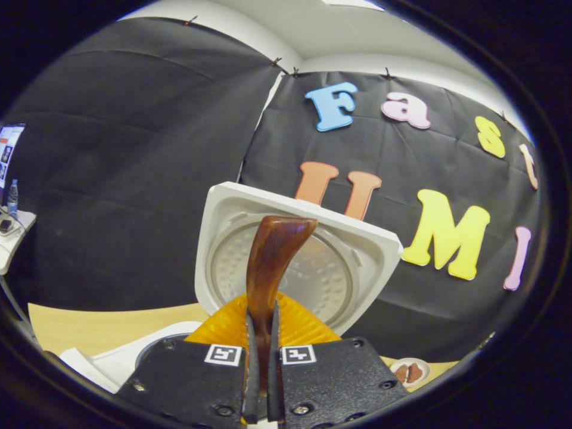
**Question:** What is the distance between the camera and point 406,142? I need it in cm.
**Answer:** 61.8 cm.

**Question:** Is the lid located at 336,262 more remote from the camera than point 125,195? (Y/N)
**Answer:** N.

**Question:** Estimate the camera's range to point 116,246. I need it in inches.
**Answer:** 23.8 in.

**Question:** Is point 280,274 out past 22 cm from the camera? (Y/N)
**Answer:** N.

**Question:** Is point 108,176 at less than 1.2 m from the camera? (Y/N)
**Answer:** Y.

